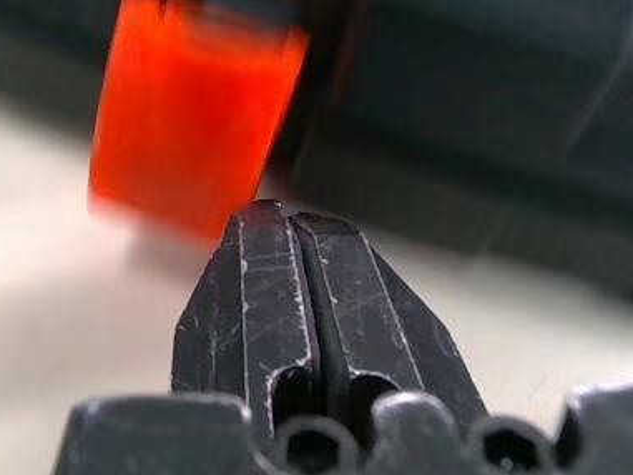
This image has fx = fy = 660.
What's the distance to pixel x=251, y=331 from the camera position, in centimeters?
6.4 cm
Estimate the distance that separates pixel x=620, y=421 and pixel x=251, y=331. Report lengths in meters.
0.032 m
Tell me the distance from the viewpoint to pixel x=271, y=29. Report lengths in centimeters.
10.1 cm
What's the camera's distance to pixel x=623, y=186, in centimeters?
11.4 cm
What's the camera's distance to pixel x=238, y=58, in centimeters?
8.8 cm
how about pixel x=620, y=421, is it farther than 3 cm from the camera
yes
